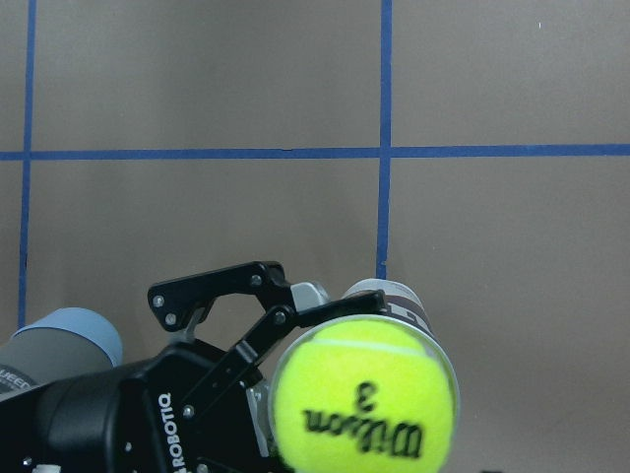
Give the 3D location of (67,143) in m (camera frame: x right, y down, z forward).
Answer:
(-0.276, -0.102, 0.504)

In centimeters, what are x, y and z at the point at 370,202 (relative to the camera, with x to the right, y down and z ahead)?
(5.3, -3.1, 43.3)

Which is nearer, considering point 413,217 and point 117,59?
point 413,217

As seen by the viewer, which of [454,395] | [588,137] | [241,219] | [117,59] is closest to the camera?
[454,395]

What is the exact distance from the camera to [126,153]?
0.489 m

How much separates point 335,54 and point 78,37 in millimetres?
291

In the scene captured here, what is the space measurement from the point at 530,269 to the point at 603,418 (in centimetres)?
14.1

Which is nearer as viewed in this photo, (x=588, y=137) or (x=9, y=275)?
(x=588, y=137)

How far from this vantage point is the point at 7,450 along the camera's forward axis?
19.9 cm

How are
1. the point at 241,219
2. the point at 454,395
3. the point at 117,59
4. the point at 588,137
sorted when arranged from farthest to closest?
the point at 117,59 > the point at 241,219 > the point at 588,137 > the point at 454,395

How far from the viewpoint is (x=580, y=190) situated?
0.394 meters

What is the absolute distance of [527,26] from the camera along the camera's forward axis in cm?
40.3

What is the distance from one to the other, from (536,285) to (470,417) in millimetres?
134

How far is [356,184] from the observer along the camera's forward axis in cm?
43.6

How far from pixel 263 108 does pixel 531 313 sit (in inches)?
12.48

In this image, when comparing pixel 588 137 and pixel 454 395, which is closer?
pixel 454 395

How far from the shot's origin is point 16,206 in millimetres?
519

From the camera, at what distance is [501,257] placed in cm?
40.7

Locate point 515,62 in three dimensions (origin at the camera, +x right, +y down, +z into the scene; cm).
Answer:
(17.9, -15.4, 40.5)

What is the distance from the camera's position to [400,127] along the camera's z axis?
1.400 ft

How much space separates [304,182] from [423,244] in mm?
129

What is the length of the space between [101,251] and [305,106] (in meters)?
0.270

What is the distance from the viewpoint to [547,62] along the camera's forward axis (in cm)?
39.9
